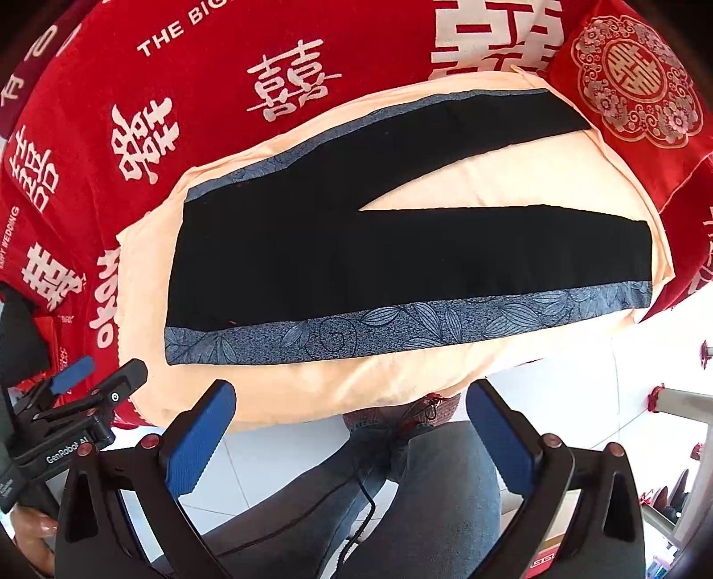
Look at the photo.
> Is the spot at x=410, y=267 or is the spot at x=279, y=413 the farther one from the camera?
spot at x=279, y=413
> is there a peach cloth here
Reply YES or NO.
YES
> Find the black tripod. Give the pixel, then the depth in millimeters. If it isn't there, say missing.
missing
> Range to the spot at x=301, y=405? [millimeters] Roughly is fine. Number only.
397
